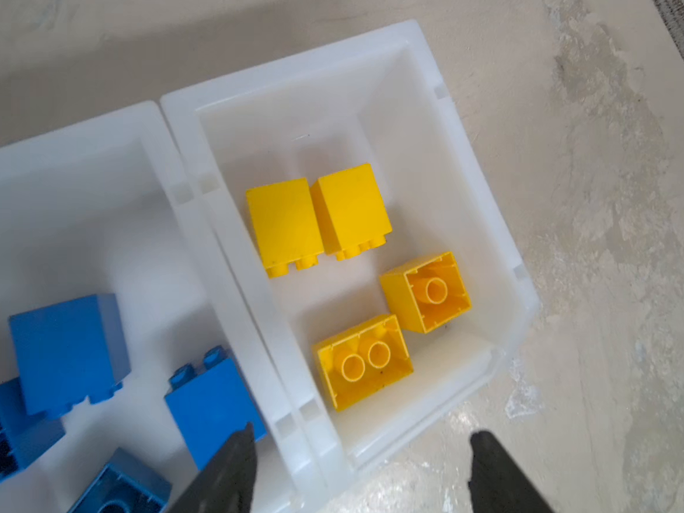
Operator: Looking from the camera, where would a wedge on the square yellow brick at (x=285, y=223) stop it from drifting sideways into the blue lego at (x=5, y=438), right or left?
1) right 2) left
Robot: 2)
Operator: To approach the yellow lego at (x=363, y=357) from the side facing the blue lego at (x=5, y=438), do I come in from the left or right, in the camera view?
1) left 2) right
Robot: 1)
